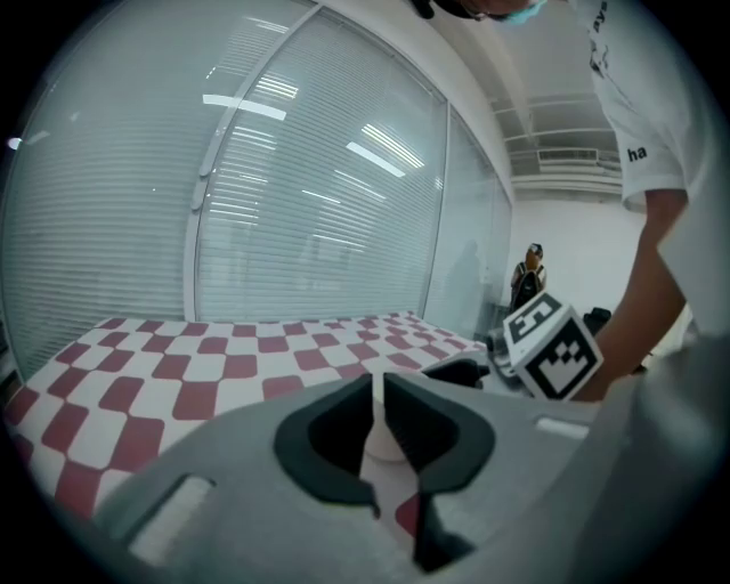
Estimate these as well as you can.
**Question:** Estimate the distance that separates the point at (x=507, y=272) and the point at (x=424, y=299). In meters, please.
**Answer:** About 2.205 meters

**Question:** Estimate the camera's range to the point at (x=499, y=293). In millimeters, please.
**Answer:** About 2211 millimeters

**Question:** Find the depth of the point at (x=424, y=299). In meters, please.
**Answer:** About 1.020 meters

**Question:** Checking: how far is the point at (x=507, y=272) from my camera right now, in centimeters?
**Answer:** About 227.5 centimeters

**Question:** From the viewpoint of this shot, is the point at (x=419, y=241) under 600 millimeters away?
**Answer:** No

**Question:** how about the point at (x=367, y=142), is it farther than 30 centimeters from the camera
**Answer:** Yes

